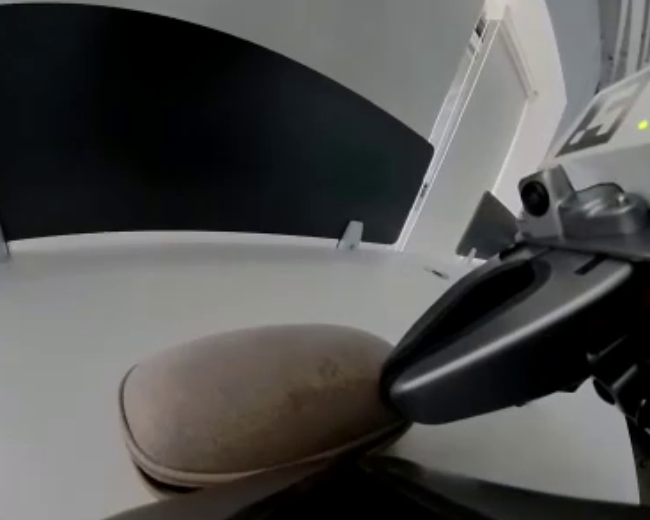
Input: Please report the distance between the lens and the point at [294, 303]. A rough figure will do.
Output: approx. 12 inches
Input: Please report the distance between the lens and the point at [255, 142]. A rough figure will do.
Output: approx. 15 inches
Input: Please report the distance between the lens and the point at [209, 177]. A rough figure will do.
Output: approx. 14 inches
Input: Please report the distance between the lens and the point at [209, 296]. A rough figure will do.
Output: approx. 10 inches
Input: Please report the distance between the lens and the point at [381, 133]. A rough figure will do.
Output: approx. 19 inches
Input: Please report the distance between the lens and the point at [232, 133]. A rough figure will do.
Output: approx. 14 inches
